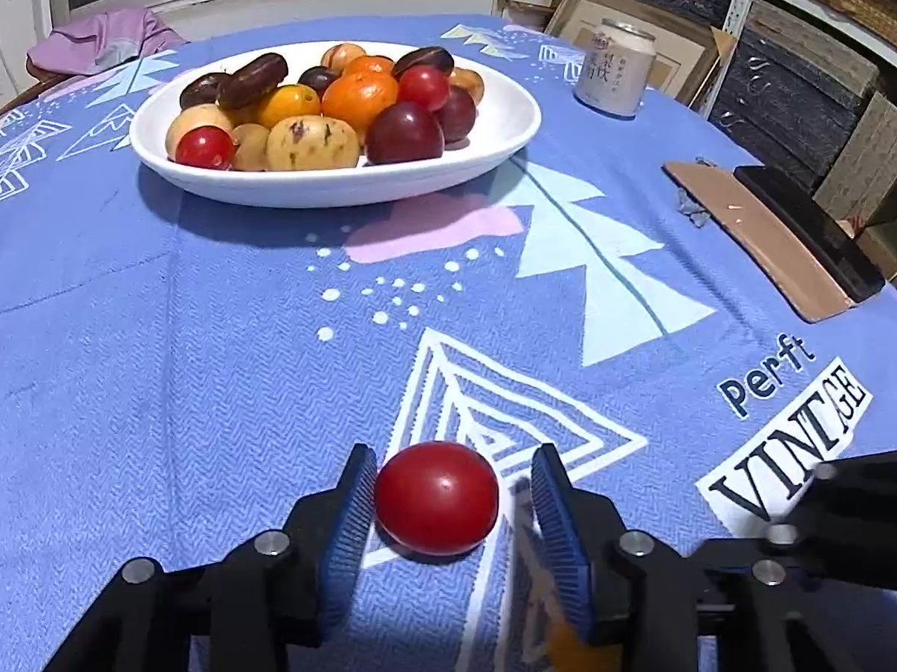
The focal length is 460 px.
If a portrait-mode effect kept the foreground crisp and blurred the background, which of the dark purple fruit at (403, 132) or the red tomato at (436, 491) would end up sharper?
the red tomato
Suppose a gust pushed the dark purple fruit at (403, 132) leftward in the camera's view. Would that bring it nearer to the small red fruit at (205, 145) side to side?
yes
If the small red fruit at (205, 145) were nudged slightly leftward in the image, would it get farther sideways from the red tomato at (436, 491)?
yes
Would the red tomato at (436, 491) lead if the red tomato at (436, 491) and the dark purple fruit at (403, 132) got reeled in toward the camera together?
yes
